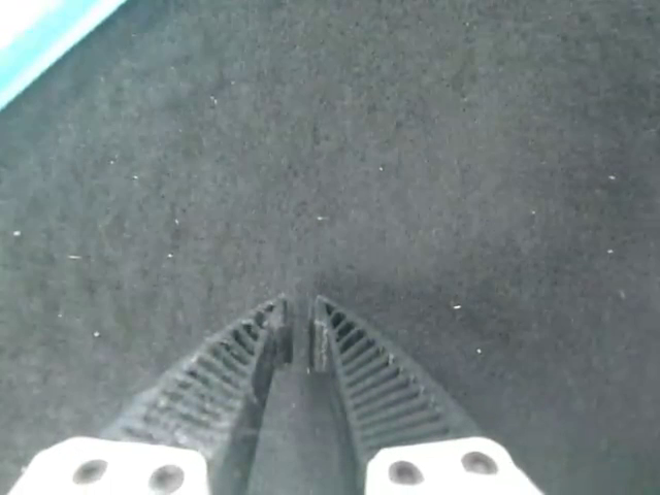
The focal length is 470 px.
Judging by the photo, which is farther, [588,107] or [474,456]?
[588,107]

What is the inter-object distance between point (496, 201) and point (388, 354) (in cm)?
6.4

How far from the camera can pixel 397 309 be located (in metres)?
0.14

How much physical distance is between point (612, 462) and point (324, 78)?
0.460ft

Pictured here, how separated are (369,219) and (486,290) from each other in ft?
0.13

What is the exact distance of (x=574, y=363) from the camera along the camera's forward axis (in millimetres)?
136

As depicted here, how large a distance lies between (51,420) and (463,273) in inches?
5.07

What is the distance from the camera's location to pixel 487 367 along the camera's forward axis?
13.6 centimetres

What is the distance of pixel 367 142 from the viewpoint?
0.14 metres

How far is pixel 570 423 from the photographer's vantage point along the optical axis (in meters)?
0.14

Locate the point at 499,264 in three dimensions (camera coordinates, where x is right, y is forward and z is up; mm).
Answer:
(52, 138, -6)

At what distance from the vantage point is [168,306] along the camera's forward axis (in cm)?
13.9

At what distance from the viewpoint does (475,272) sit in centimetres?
13.8

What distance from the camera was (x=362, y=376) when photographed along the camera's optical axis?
0.321 feet

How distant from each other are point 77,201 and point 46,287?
0.03 m

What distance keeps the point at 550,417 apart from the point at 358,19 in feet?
0.43

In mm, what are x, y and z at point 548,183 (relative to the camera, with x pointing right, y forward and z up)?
(66, 139, 18)

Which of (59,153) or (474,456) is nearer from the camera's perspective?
(474,456)

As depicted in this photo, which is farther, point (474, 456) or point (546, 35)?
point (546, 35)

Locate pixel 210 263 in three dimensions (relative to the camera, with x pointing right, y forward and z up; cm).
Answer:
(-3.4, 13.9, -0.6)

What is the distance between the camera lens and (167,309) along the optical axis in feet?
0.46
